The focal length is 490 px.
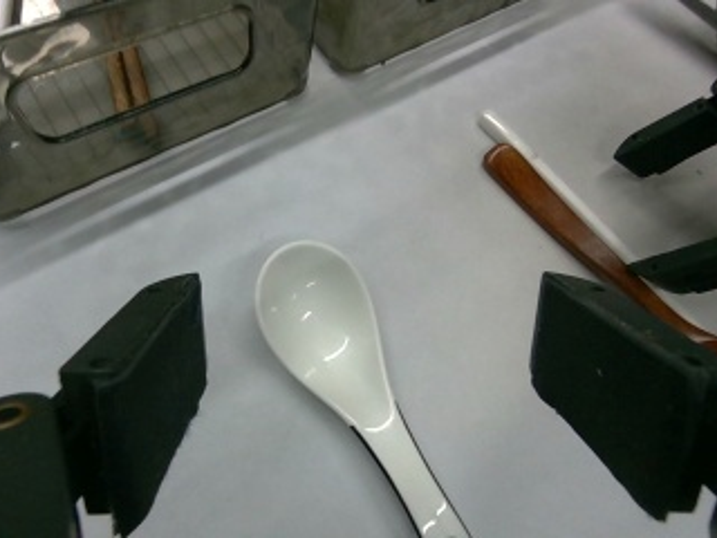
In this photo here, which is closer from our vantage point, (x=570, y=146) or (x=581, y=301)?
(x=581, y=301)

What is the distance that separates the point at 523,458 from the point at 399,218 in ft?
0.35

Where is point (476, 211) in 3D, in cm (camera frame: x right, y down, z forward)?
(5.3, -2.6, 22.3)

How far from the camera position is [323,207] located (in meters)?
0.21

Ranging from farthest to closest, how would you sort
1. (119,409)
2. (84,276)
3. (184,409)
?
(84,276), (184,409), (119,409)

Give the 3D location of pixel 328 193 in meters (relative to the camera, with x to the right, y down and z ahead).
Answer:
(-0.014, -0.033, 0.212)

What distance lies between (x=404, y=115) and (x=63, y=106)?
6.02 inches

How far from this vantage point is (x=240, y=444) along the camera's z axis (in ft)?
0.55

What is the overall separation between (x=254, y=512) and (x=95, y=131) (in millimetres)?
144

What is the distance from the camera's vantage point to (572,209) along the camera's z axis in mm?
229

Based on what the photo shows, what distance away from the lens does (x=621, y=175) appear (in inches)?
9.69

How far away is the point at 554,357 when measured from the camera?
0.09 m

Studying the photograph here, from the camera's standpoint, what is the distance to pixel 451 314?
0.661ft

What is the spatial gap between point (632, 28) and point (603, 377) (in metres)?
0.29

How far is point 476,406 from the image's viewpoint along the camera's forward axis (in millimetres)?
189

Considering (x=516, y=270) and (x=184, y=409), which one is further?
(x=516, y=270)

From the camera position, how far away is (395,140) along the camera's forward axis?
229mm

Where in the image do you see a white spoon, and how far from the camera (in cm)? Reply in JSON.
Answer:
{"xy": [328, 337], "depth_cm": 18.8}
